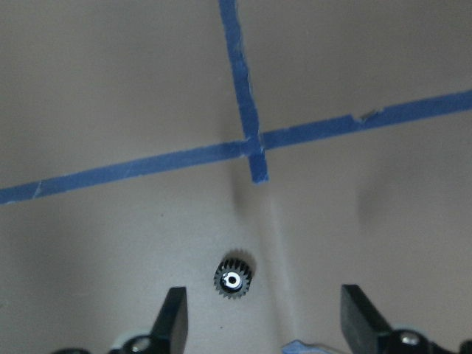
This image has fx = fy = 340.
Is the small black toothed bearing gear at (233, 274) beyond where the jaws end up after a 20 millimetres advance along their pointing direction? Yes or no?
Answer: Yes.
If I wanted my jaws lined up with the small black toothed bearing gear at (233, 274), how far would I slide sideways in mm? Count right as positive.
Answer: -14
